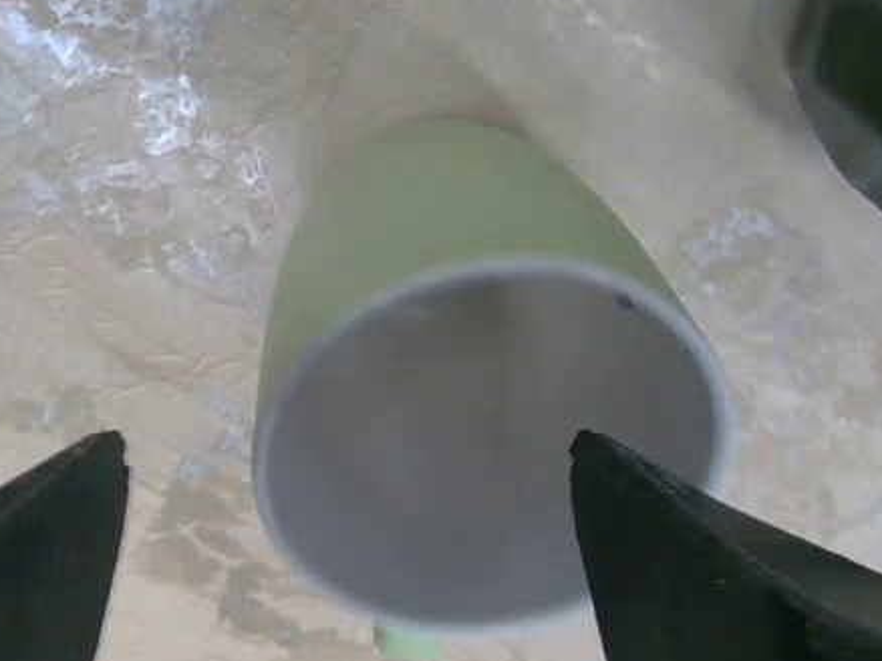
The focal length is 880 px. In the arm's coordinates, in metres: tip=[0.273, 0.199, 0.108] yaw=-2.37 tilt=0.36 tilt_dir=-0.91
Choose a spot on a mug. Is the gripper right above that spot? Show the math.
Mug: pixel (393, 522)
Spot straight below the gripper: (340, 447)
Error right in the image ≈ 0.010 m
Error up in the image ≈ -0.020 m
Image right, in the arm's axes = (cos(yaw), sin(yaw)) = (cos(-2.37), sin(-2.37)) = (-0.717, -0.697)
Image up, in the arm's axes = (-sin(yaw), cos(yaw)) = (0.697, -0.717)
Move = error right × image right + error up × image up = 0.010 × (-0.717, -0.697) + (-0.020) × (0.697, -0.717) = (-0.021, 0.007) m
New position = tip + move = (0.273, 0.199) + (-0.021, 0.007) = (0.252, 0.206) m
Distance to move = √((-0.021)² + 0.007²) = 0.022 m
Lined up (within 0.02 m)? 0.022 ≥ 0.02, so no
